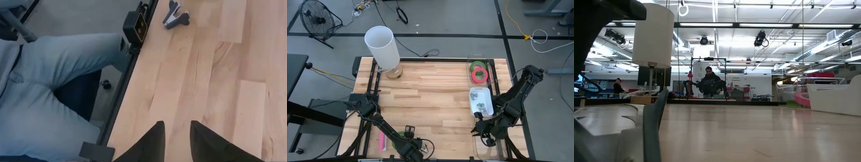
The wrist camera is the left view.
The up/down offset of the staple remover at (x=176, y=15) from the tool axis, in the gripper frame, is 3 inches up.
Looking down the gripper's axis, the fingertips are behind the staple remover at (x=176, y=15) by 12 inches.
